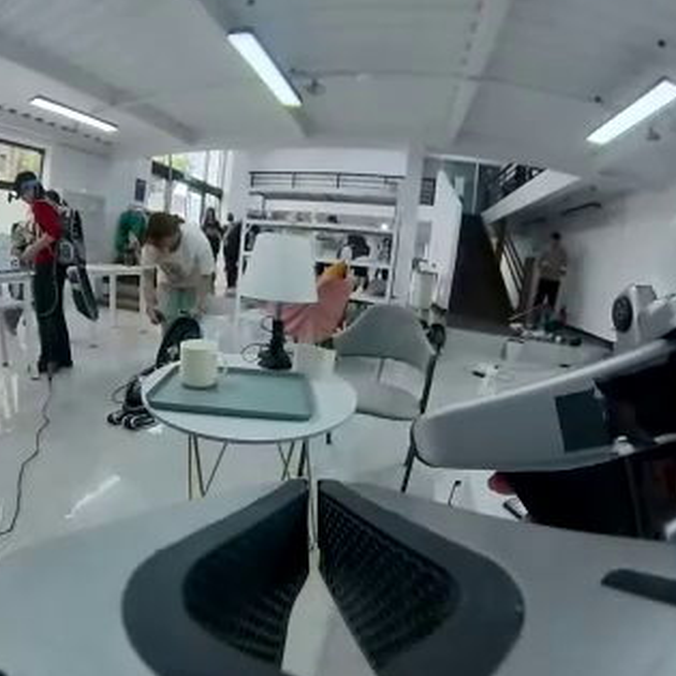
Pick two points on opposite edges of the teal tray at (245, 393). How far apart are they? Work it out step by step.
True size ≈ 34.6 cm
Edges: (156, 386), (312, 398)
Size in the image = sqrt((312 - 156)^2 + (398 - 386)^2) = 156 px
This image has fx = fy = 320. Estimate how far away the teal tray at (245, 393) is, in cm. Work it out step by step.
Depth = focal length * true size / size in the image = 320 * 34.6 / 156 = 71.0 cm
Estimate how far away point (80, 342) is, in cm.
288.3
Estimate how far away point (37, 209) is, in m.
1.815
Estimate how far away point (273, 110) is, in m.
3.564
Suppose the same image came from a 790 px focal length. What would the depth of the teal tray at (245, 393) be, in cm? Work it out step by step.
Depth = focal length * true size / size in the image = 790 * 34.6 / 156 = 175.2 cm
